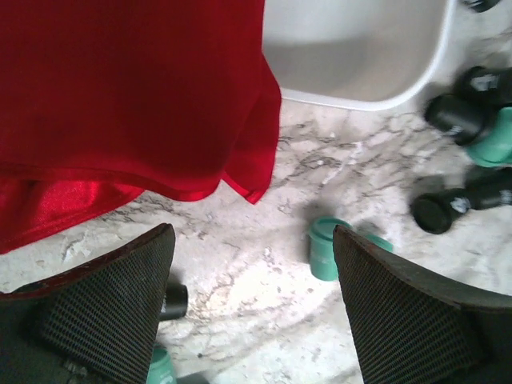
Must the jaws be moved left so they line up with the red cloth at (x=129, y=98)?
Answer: Yes
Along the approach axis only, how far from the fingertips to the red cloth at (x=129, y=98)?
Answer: 7 cm
